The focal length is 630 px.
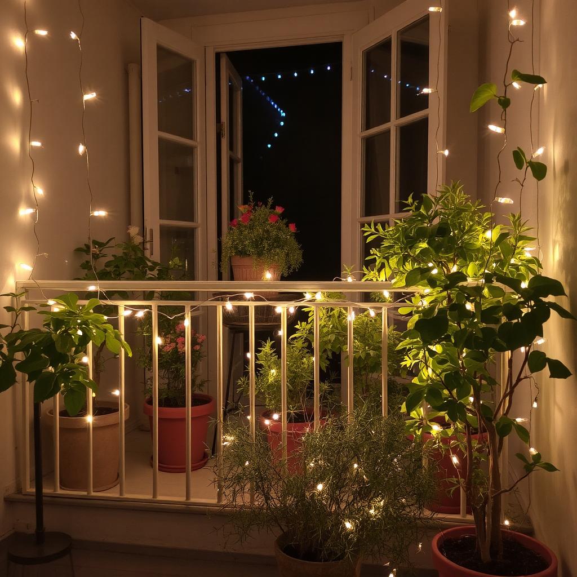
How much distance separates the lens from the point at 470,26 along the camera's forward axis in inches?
139

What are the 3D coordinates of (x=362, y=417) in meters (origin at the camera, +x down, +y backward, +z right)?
(0.42, -2.04, 0.24)

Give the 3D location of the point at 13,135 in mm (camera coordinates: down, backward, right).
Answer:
(-646, -2654, -1160)

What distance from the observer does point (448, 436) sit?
7.00 ft

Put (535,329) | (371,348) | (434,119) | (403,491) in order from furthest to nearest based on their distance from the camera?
1. (434,119)
2. (371,348)
3. (403,491)
4. (535,329)

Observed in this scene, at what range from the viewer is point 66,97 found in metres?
3.11

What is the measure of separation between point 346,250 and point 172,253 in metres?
1.06

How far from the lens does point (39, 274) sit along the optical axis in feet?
9.32

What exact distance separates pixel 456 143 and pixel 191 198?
1652mm

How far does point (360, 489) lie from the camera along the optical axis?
1894 mm

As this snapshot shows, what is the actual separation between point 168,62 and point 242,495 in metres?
2.72

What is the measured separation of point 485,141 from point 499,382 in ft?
4.36

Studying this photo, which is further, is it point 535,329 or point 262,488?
point 262,488

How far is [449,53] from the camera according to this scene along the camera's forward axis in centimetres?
354

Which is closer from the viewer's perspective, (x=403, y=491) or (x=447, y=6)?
(x=403, y=491)

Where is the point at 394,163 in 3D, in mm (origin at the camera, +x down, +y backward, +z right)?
(-697, -3508, 593)

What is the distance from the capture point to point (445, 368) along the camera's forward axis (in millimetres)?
1754

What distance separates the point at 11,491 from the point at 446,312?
2023 millimetres

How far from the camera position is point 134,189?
12.5 ft

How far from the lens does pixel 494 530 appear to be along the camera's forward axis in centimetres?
188

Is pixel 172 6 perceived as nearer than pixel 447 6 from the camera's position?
No

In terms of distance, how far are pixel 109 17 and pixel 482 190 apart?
2311 millimetres

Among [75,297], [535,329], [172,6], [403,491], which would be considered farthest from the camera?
[172,6]
